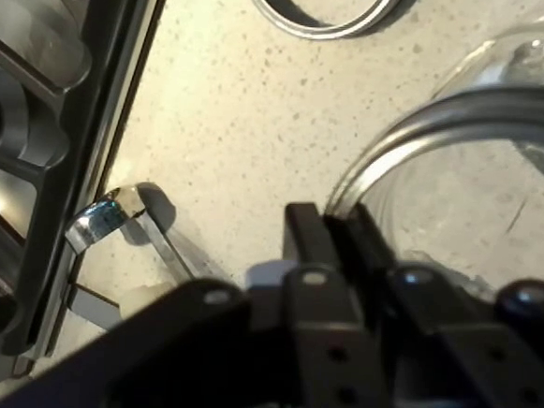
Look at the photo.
the spot at [57, 271] depth (from camera) (millimetres) = 503
the spot at [121, 109] to the spot at [365, 359] dist (millimetres) = 348
farthest of the spot at [532, 180] and the spot at [365, 359] = spot at [532, 180]
the spot at [306, 161] depth (millimetres) = 377
d(the spot at [221, 133], the spot at [532, 180]) (millimetres) = 170
